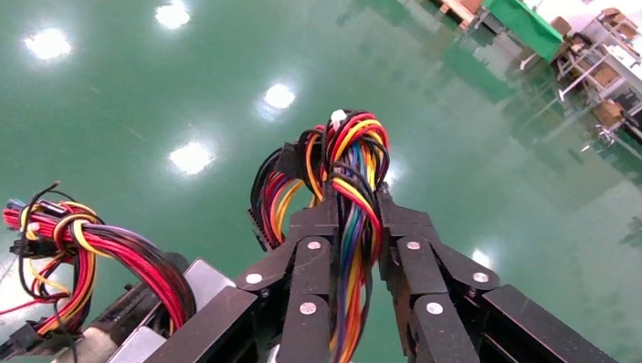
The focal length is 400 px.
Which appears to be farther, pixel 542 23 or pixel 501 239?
pixel 542 23

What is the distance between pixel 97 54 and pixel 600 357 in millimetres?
1977

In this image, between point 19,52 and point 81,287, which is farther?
point 19,52

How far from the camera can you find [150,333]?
0.696 ft

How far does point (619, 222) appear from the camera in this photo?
351.5cm

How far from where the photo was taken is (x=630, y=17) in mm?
5052

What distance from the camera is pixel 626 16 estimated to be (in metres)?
5.050

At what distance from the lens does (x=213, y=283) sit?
0.264m

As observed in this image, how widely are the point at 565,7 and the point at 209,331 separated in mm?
6380

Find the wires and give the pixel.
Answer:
[353, 173]

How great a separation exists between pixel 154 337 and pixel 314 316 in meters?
0.164

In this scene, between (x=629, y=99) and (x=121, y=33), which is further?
(x=629, y=99)

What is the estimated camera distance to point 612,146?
468.5cm

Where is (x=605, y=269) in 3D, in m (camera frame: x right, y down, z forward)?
(2.121, 0.657, 2.876)

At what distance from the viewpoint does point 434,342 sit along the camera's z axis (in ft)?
0.257

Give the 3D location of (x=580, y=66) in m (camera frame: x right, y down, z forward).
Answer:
(3.166, -1.409, 4.785)

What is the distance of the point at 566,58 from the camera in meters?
4.974

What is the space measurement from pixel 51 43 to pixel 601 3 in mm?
6070
